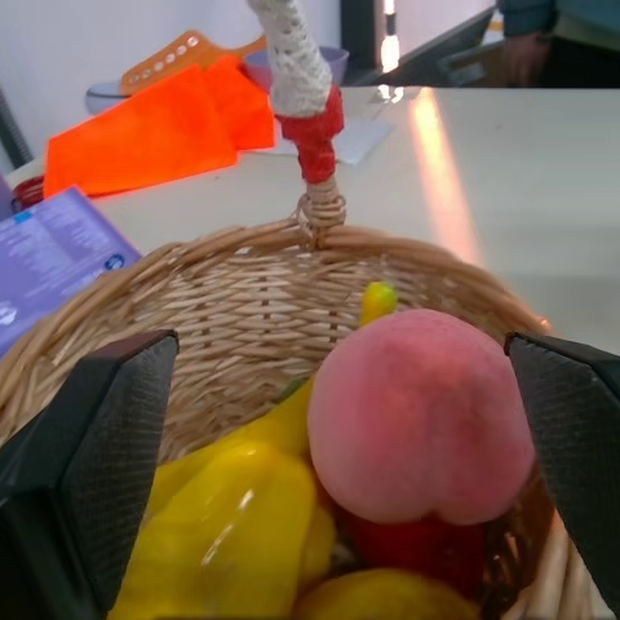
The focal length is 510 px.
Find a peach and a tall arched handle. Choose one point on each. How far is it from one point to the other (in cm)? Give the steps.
Peach: at (420, 417), depth ≈ 13.6 cm
Tall arched handle: at (301, 78), depth ≈ 17.4 cm
Gap in the image plane ≈ 11.3 cm
Depth gap = 17.4 - 13.6 = 3.8 cm
Total distance = √(gap in the image plane² + depth gap²) = √(11.3² + 3.8²) = 11.9 cm
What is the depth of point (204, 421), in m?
0.258
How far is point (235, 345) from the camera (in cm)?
25.5
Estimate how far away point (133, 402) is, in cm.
7.9
